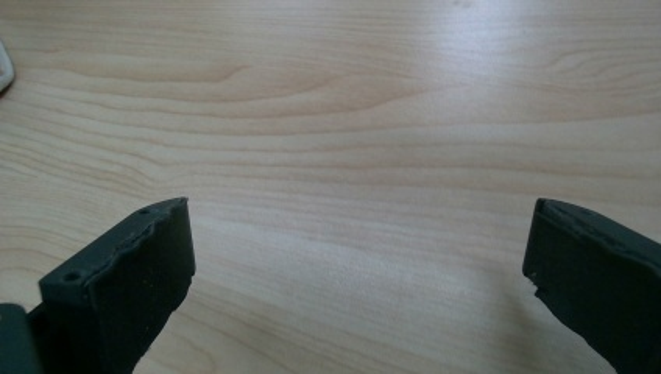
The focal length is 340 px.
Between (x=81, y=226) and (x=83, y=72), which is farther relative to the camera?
(x=83, y=72)

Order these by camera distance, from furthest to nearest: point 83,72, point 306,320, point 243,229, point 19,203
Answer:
point 83,72
point 19,203
point 243,229
point 306,320

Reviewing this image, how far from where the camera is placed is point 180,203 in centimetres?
8.2

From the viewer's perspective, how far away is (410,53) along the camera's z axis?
0.17 metres

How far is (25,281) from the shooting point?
0.13m

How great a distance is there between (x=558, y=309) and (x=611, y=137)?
0.09 meters

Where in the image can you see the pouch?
(3, 66)

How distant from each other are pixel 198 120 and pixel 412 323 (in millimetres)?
130

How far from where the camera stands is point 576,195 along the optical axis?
0.388 feet

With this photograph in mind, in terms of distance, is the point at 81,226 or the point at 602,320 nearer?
the point at 602,320

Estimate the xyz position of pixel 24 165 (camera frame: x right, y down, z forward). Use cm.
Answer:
(-14.9, -1.0, 16.4)

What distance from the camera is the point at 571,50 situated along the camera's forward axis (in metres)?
0.15

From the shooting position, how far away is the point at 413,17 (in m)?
0.18

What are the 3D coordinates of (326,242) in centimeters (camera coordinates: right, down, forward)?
(-0.1, 2.0, 12.2)

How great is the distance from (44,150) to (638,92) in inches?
10.63

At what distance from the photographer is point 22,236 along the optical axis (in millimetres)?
143

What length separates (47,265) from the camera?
13.3 cm

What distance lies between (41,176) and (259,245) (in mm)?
119
